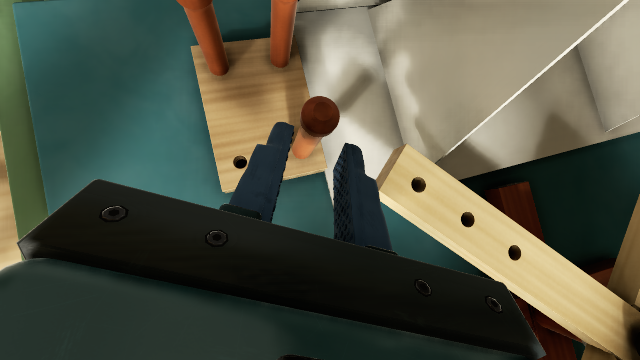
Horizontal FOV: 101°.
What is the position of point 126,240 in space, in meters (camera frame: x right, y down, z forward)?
(-0.037, 0.012, 0.051)

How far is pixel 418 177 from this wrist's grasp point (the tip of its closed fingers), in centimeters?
7.0

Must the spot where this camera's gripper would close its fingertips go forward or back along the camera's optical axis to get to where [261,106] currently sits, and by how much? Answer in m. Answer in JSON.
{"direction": "forward", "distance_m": 0.068}

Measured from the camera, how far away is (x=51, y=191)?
0.20 m

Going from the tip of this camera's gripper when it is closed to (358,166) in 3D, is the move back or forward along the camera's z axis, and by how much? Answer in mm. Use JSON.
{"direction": "back", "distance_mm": 21}

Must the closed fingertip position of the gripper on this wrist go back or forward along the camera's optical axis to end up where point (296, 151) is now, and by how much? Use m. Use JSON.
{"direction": "forward", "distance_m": 0.052}

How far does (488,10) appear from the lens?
14.6 cm

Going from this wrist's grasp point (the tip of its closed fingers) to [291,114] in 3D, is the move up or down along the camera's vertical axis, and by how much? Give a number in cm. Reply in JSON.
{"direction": "up", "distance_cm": 3.7}

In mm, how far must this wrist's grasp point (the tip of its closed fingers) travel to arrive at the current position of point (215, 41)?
101

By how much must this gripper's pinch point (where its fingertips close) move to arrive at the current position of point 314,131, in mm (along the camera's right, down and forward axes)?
(0, -7, -13)

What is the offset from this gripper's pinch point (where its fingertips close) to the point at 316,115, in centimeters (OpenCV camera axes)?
(0.1, -1.5, -1.7)

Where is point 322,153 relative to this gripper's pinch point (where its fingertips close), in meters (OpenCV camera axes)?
(0.005, -0.004, 0.073)

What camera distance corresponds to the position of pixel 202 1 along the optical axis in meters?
0.14

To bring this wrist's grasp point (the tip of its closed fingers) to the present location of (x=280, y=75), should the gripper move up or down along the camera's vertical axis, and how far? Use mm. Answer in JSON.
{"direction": "up", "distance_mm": 70}

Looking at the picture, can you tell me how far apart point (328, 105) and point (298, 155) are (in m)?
0.08

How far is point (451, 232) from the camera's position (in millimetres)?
168

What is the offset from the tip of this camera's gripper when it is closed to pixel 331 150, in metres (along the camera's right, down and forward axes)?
(0.013, -0.009, 0.092)

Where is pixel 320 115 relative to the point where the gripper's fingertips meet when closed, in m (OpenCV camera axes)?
(0.003, -0.015, -0.016)
